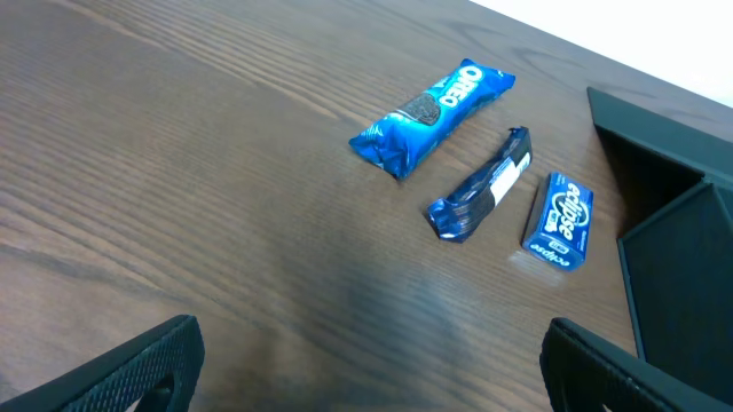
**Question:** If the image were mistakenly rotated 180 degrees, which side of centre would the blue Eclipse gum box located at <558, 224> land on, left or right?
**Answer:** left

**Question:** Panning which way, right or left, would be sensible if you want the blue Eclipse gum box located at <558, 224> centred in the shot?
**Answer:** right

